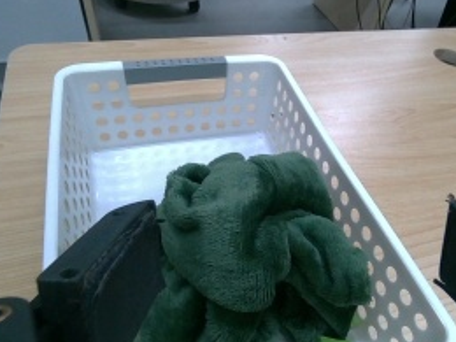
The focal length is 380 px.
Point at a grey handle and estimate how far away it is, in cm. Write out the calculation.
Location: (206, 67)
Edges: (125, 73), (227, 67)
Apparent span = sqrt((227 - 125)^2 + (73 - 67)^2) = 102 px
Physical span ≈ 7.8 cm
Distance from the camera = focal length * physical span / apparent span = 380 * 7.8 / 102 = 29.1 cm
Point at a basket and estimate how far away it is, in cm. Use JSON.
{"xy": [125, 137], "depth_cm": 31.7}
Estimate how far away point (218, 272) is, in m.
0.161
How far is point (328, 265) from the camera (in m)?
0.199
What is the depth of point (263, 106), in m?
0.336
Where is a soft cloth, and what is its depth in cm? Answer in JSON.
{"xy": [265, 267], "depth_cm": 16.3}
